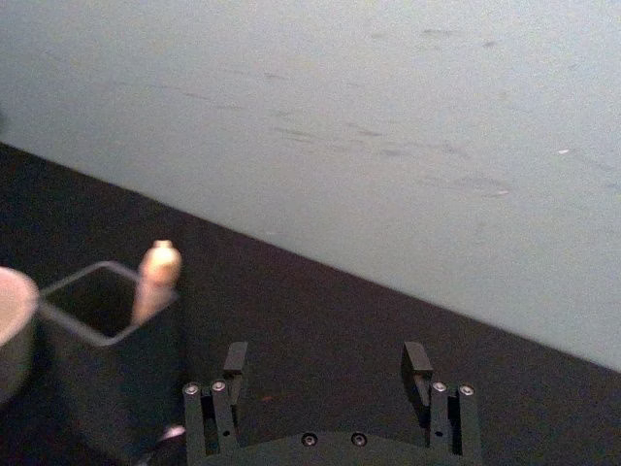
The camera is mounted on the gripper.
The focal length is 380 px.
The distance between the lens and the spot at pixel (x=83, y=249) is 18.4 inches.
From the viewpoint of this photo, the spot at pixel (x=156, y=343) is 8.9 inches away.
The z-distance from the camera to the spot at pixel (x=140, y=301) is 8.6 inches.
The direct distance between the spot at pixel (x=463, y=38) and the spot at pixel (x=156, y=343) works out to 14.1 inches.
